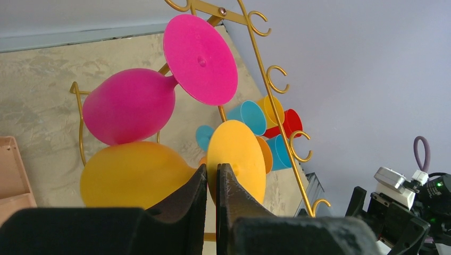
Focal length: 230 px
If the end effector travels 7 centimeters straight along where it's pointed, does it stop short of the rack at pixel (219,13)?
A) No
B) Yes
B
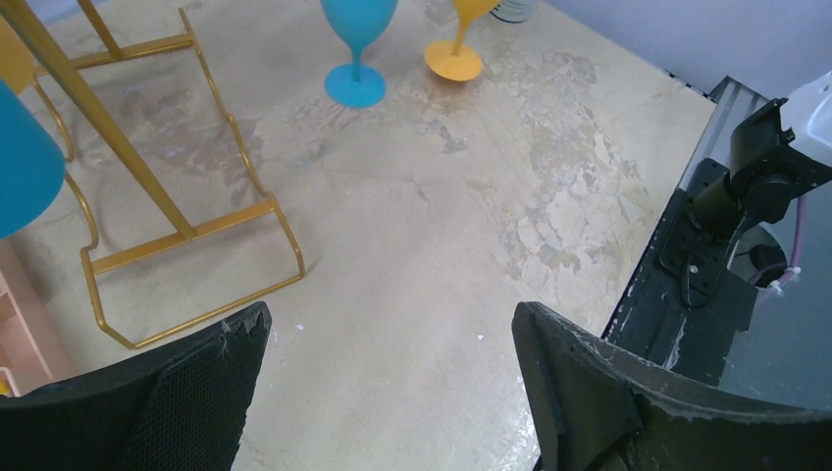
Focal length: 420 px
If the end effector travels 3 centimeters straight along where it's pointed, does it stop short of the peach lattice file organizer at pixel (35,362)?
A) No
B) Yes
B
